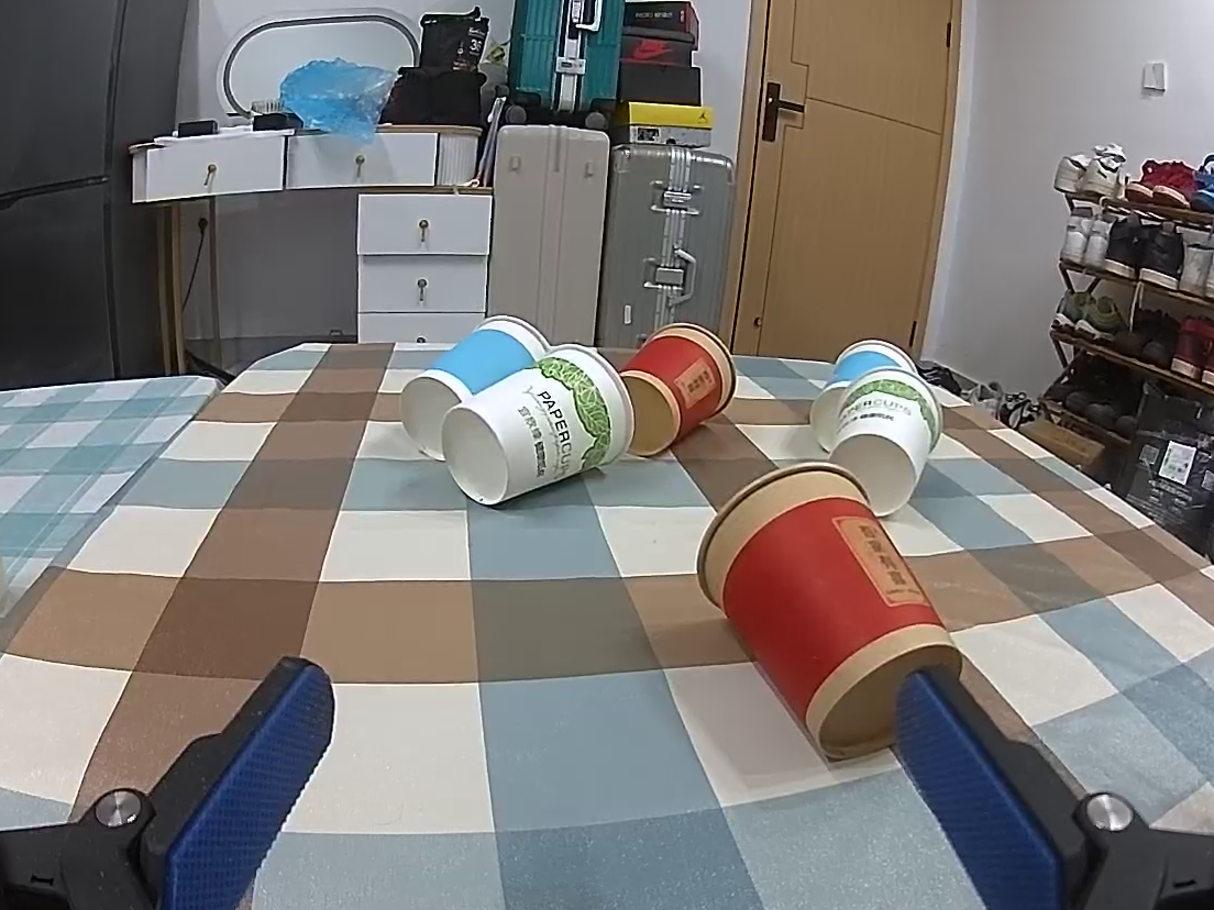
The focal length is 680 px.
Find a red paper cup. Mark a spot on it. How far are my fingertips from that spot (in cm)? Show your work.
Where the fingertips would meet: at (614, 655), depth ≈ 13.1 cm
Red paper cup: at (797, 559), depth ≈ 22.7 cm
Forward = object depth - fingertip depth = 22.7 - 13.1 = 9.6 cm
Right of the fingertips ≈ 6.3 cm
Down from the fingertips ≈ -0.7 cm
Straight-line distance = √(forward² + right² + down²) = √(9.6² + 6.3² + (-0.7)²) = 11.5 cm
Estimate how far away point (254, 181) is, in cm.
148.6
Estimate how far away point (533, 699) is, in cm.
23.7
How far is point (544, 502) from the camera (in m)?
0.381
